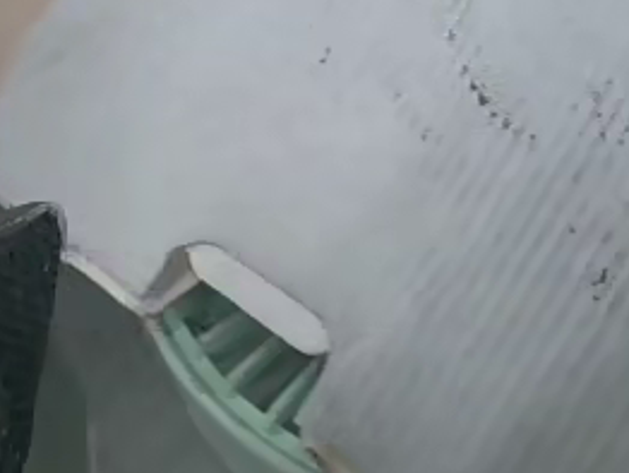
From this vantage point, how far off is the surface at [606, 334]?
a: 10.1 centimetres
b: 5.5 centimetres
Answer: a
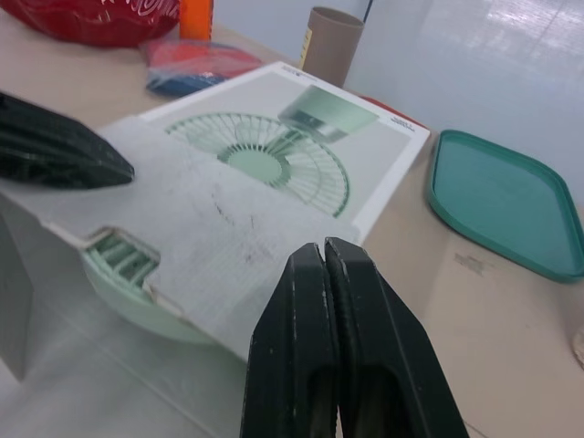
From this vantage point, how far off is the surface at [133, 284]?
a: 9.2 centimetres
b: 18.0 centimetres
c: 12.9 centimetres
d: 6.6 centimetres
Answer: c
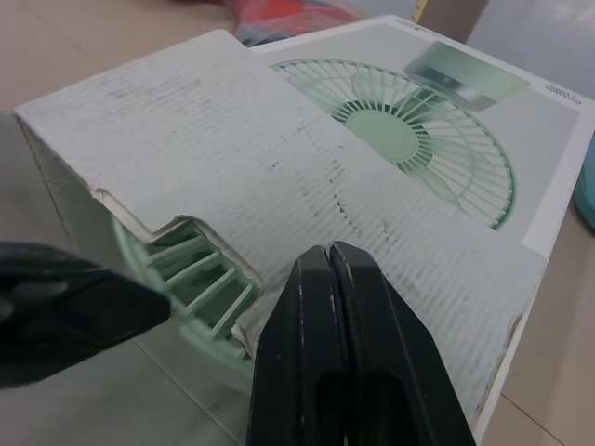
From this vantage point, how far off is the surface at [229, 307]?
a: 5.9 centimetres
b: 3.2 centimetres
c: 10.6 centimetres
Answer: c
